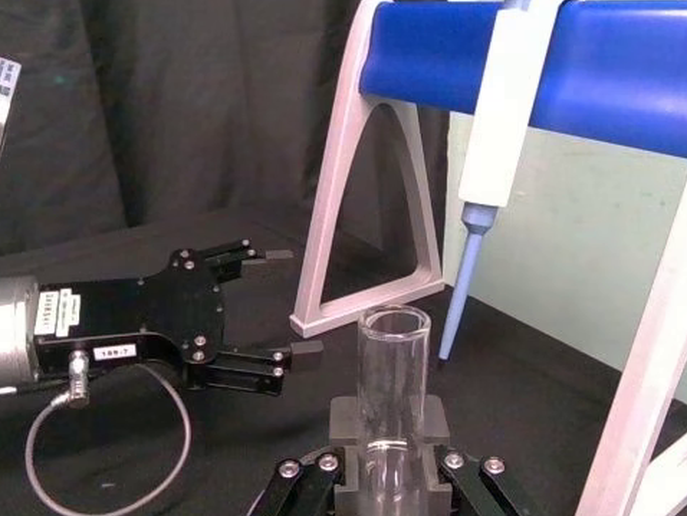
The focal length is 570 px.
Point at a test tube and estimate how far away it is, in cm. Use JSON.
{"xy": [393, 351], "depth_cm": 13.8}
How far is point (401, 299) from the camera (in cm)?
56.5
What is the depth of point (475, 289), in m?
1.020
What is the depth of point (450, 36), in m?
0.368
